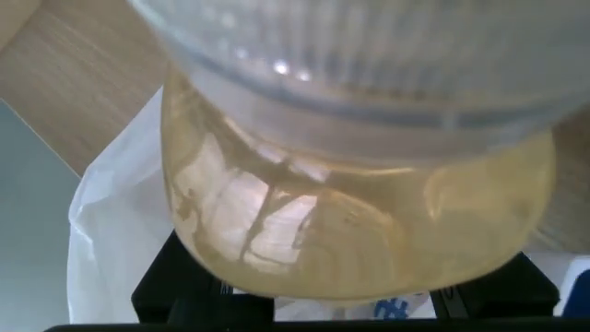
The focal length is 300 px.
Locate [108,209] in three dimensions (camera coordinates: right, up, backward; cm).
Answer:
(-11.5, -2.8, -18.7)

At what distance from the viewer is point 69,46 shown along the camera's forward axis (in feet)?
1.274

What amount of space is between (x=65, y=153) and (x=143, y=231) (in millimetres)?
193

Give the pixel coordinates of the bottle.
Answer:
[359,221]

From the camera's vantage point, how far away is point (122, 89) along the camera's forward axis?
1.106 feet

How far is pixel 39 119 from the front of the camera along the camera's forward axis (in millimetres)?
354

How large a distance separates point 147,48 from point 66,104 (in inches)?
4.56

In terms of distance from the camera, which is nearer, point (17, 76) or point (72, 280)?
point (72, 280)

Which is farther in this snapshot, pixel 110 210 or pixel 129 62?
pixel 129 62

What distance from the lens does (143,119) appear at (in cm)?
19.5

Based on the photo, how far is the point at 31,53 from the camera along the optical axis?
0.402 meters

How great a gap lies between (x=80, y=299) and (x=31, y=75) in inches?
13.60

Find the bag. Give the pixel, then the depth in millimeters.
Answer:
(106, 230), 192 millimeters

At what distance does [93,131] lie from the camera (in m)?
0.326

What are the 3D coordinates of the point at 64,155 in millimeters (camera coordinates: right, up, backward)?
(-247, 10, -325)

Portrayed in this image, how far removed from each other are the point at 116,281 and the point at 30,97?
1.042 feet

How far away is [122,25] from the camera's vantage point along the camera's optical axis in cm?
37.7

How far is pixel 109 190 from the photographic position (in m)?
0.185
